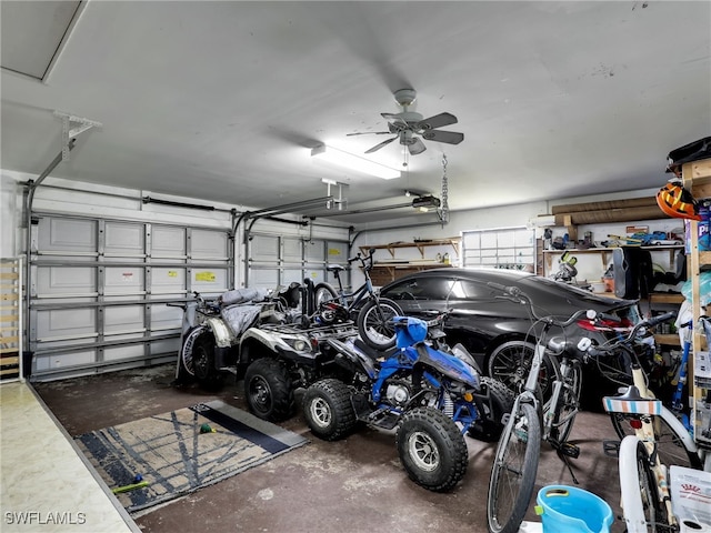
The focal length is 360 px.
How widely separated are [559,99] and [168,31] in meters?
2.67

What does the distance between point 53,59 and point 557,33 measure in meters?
2.94

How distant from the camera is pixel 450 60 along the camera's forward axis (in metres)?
2.20

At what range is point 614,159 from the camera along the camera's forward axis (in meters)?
4.16

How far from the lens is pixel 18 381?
13.5ft

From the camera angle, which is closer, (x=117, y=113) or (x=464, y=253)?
(x=117, y=113)

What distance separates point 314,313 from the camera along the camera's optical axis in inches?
163

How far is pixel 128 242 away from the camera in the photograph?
5.64 m

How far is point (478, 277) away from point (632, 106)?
7.24ft

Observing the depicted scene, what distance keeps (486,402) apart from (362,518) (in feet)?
3.81

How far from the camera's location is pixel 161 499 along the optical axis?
2.24 metres

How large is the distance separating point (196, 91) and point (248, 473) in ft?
9.07

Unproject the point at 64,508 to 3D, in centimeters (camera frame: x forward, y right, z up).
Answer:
(182, -147, -123)

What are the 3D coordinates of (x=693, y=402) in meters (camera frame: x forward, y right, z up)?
(2.23, 2.10, -0.85)

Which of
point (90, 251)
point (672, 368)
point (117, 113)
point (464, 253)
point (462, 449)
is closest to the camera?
point (462, 449)

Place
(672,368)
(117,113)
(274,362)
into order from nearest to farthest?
(117,113), (274,362), (672,368)

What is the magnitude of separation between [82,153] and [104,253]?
190 cm

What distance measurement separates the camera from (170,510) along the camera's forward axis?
2.15 meters

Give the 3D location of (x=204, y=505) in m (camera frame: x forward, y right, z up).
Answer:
(2.20, -0.92, -1.47)

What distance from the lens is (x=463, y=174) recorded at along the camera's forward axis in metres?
4.86

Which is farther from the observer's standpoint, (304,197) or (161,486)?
(304,197)

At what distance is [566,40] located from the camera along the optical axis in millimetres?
2018

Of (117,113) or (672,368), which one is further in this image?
(672,368)
